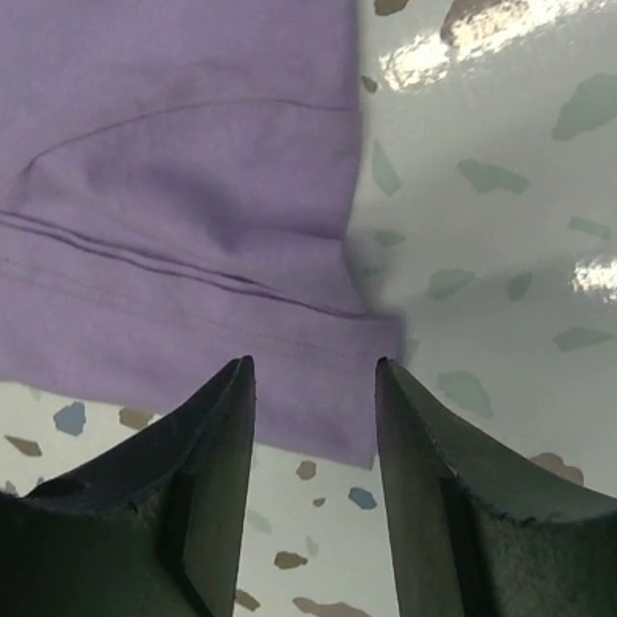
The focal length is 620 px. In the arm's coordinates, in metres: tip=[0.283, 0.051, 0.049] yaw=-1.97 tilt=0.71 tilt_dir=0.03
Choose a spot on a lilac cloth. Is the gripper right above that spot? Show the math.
Lilac cloth: pixel (91, 113)
Spot straight below the gripper: (359, 328)
Offset right in the picture ≈ -0.088 m
Offset up in the picture ≈ 0.064 m
Picture right, in the arm's axes = (cos(yaw), sin(yaw)) = (cos(-1.97), sin(-1.97)) = (-0.389, -0.921)
Picture up, in the arm's axes = (-sin(yaw), cos(yaw)) = (0.921, -0.389)
Move = offset right · picture right + offset up · picture up = -0.088 · (-0.389, -0.921) + 0.064 · (0.921, -0.389) = (0.093, 0.056) m
Target = tip + move = (0.283, 0.051) + (0.093, 0.056) = (0.376, 0.107) m
Length of the move = √(0.093² + 0.056²) = 0.109 m
Lined up (within 0.02 m)? 0.109 ≥ 0.02, so no
